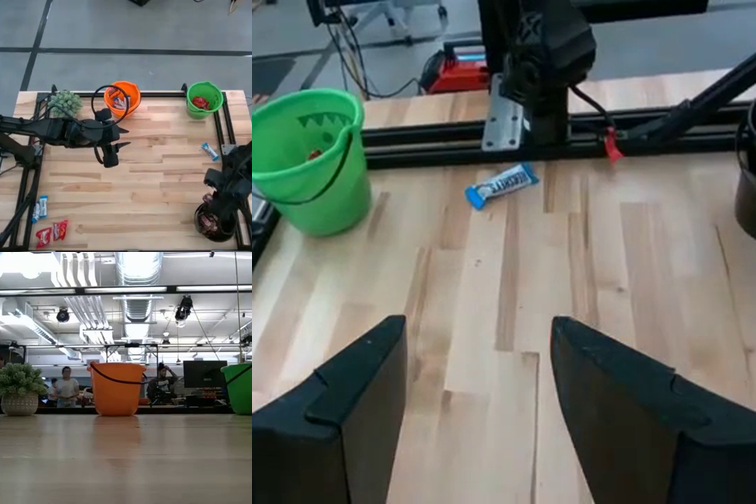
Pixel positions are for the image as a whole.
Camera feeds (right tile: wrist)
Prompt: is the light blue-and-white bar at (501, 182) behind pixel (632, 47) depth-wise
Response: No

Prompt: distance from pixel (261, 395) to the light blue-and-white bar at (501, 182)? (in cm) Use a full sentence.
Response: The distance of pixel (261, 395) from the light blue-and-white bar at (501, 182) is about 36.7 cm.

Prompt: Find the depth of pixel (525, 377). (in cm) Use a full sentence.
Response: Pixel (525, 377) appears at a camera distance of 42.3 cm.

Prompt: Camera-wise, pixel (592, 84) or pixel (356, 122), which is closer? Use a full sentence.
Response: Comparing how far pixel (592, 84) and pixel (356, 122) are from the camera, the nearer is pixel (356, 122).

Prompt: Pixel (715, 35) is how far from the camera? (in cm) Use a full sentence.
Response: From the viewpoint of this photo, pixel (715, 35) is 237.2 cm away.

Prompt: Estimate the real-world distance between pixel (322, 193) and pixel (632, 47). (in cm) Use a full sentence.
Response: The estimated distance from pixel (632, 47) to pixel (322, 193) is 229.6 cm.

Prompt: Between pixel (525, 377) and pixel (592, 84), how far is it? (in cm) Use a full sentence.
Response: As the crow flies, pixel (592, 84) to pixel (525, 377) is 48.1 cm.

